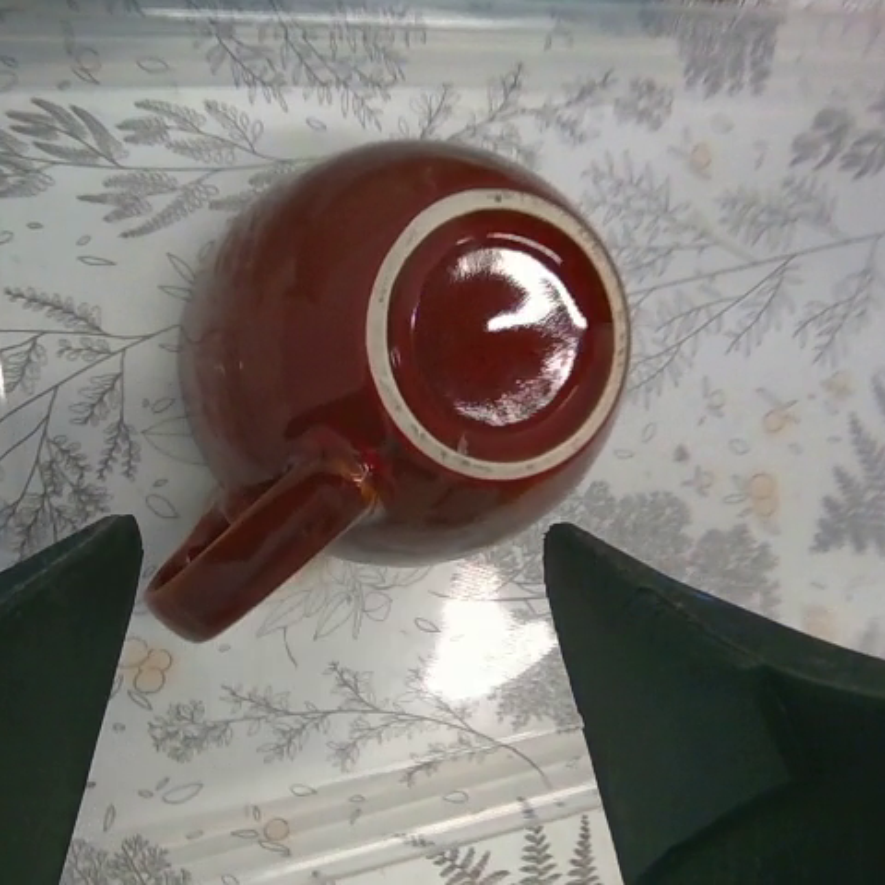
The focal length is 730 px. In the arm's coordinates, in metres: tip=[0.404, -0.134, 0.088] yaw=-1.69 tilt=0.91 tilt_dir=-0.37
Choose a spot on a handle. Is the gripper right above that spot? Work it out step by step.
Handle: at (247, 544)
Going straight down, the gripper lands at: (340, 536)
Gap right in the image ≈ -0.020 m
Gap up in the image ≈ 0.000 m
Image right, in the arm's axes = (cos(yaw), sin(yaw)) = (cos(-1.69), sin(-1.69)) = (-0.119, -0.993)
Image up, in the arm's axes = (-sin(yaw), cos(yaw)) = (0.993, -0.119)
Move = gap right · image right + gap up · image up = -0.020 · (-0.119, -0.993) + 0.000 · (0.993, -0.119) = (0.002, 0.020) m
Target = tip + move = (0.404, -0.134) + (0.002, 0.020) = (0.406, -0.114) m
Length of the move = √(0.002² + 0.020²) = 0.02010 m
Lined up (within 0.02 m)? 0.02010 ≥ 0.02, so no
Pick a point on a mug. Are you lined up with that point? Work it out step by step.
Mug: at (404, 358)
Going straight down, the gripper lands at: (340, 536)
Gap right in the image ≈ 0.006 m
Gap up in the image ≈ 0.035 m
Image right, in the arm's axes = (cos(yaw), sin(yaw)) = (cos(-1.69), sin(-1.69)) = (-0.119, -0.993)
Image up, in the arm's axes = (-sin(yaw), cos(yaw)) = (0.993, -0.119)
Move = gap right · image right + gap up · image up = 0.006 · (-0.119, -0.993) + 0.035 · (0.993, -0.119) = (0.034, -0.010) m
Target = tip + move = (0.404, -0.134) + (0.034, -0.010) = (0.438, -0.144) m
Length of the move = √(0.034² + (-0.010)²) = 0.035 m
Lined up (within 0.02 m)? 0.035 ≥ 0.02, so no
